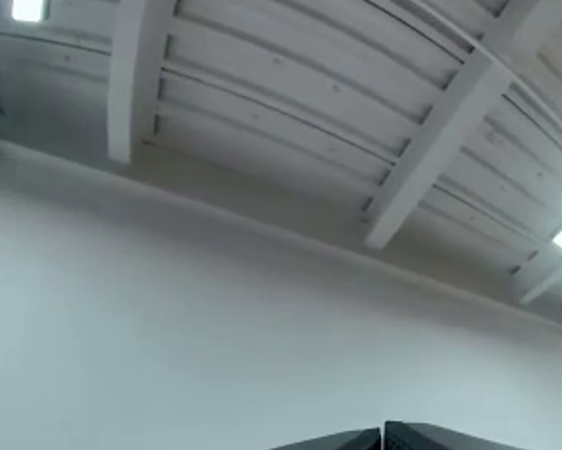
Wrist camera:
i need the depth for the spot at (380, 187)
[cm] Relative to the camera, the spot at (380, 187) sits at a depth of 189.1 cm.
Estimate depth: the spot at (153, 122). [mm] From the lens, the spot at (153, 122) is about 1919 mm away.
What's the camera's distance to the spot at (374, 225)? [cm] The distance from the camera to the spot at (374, 225) is 176.4 cm.
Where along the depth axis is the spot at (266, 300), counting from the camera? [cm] The spot at (266, 300) has a depth from the camera of 152.9 cm.
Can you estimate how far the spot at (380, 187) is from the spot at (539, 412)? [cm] A string stretched from the spot at (539, 412) to the spot at (380, 187) would measure 210.5 cm.
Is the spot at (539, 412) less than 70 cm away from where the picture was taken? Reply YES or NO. NO.
